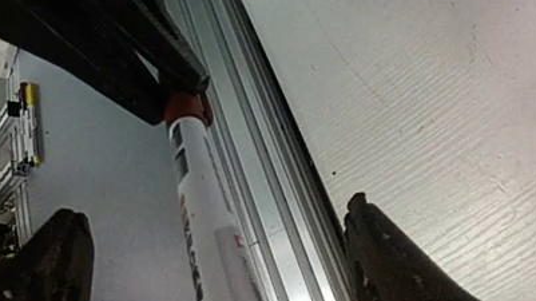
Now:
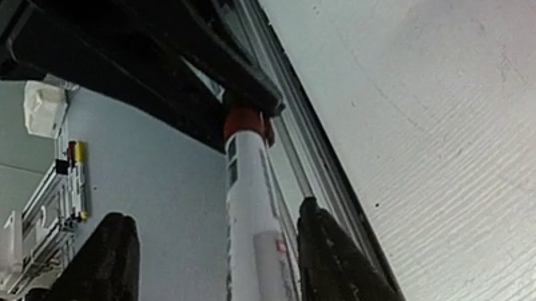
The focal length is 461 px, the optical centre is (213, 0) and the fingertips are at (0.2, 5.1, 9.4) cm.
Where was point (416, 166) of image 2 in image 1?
[375, 138]
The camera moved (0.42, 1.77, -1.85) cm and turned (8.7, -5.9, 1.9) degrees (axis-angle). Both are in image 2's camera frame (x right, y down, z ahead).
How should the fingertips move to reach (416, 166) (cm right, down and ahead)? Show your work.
In image 1: (375, 138)
Lens distortion: too large to triangulate
Estimated depth ≈ 27.1 cm
Right of the camera ≈ 13.4 cm
Down from the camera ≈ 10.9 cm
From the fingertips = (right, down, depth) - fingertips = (13.4, 10.9, 27.1) - (0.2, 5.1, 9.4) = (13.2, 5.8, 17.7) cm
Between the fingers? no
